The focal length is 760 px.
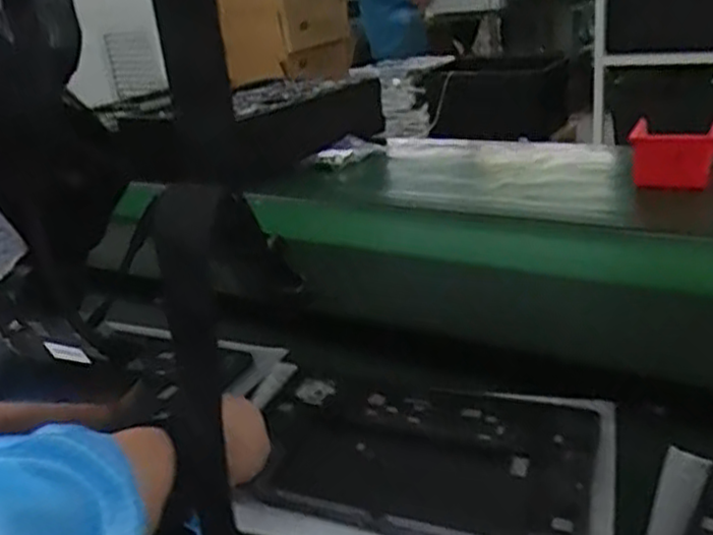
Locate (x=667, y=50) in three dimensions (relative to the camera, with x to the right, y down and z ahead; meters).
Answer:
(1.030, -0.718, 2.559)

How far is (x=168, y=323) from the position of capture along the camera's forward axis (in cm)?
45.2

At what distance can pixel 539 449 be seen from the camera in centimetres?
55.4

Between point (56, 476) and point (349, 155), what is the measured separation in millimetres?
972

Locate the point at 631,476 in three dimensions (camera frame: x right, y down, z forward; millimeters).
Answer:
(185, 141, 512)

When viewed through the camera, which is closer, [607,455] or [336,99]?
[607,455]

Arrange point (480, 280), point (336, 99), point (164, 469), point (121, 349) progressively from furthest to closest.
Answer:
point (336, 99)
point (480, 280)
point (164, 469)
point (121, 349)

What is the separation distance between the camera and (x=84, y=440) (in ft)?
1.21

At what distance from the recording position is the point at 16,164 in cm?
36.0

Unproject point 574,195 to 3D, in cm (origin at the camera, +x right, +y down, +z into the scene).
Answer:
(29.3, -9.6, 103.2)

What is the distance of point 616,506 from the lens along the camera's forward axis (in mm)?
491

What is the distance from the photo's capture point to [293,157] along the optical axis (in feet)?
4.38

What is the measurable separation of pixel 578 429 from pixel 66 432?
14.72 inches

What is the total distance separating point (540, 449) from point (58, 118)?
39.2cm

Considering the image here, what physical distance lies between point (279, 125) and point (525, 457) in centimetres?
84.9

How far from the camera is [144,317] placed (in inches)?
16.94

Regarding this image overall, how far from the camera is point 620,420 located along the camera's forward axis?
574 millimetres

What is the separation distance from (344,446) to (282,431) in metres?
0.05

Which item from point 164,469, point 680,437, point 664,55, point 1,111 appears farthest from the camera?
point 664,55

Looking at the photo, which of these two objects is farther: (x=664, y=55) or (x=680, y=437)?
(x=664, y=55)

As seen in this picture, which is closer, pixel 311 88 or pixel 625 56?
pixel 311 88

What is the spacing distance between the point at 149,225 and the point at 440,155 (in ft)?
3.12

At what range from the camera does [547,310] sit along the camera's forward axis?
784 mm
